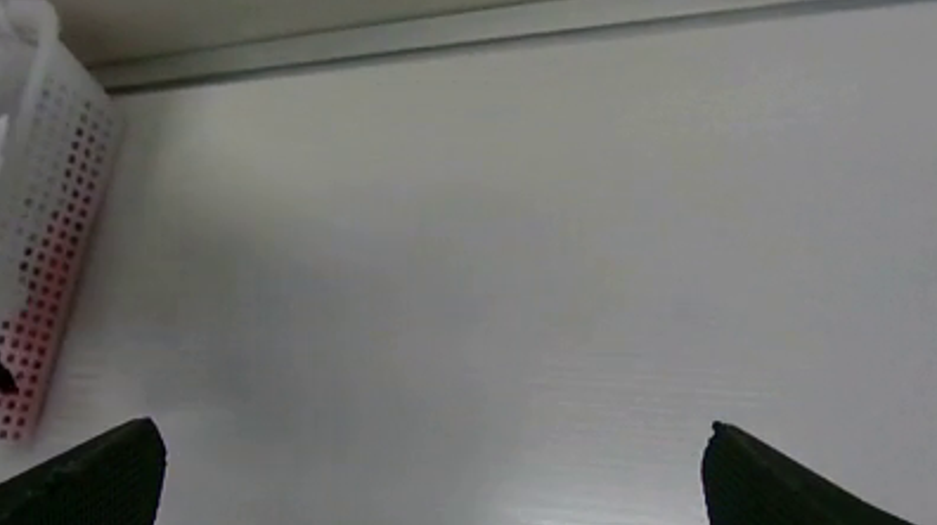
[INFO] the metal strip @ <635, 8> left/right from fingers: 99 mm right
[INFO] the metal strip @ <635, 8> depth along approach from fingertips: 394 mm
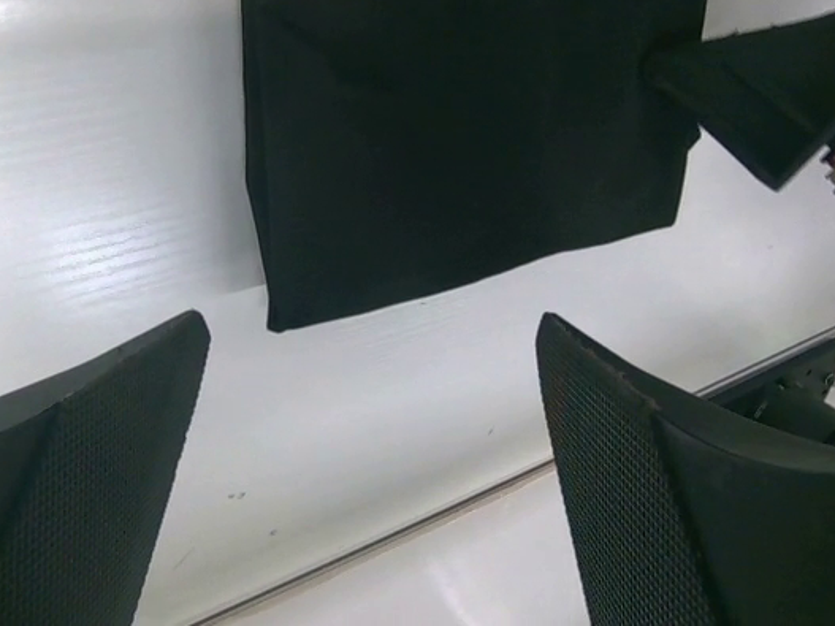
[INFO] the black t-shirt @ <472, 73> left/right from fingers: 37 mm right
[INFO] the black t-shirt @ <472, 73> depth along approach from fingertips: 135 mm
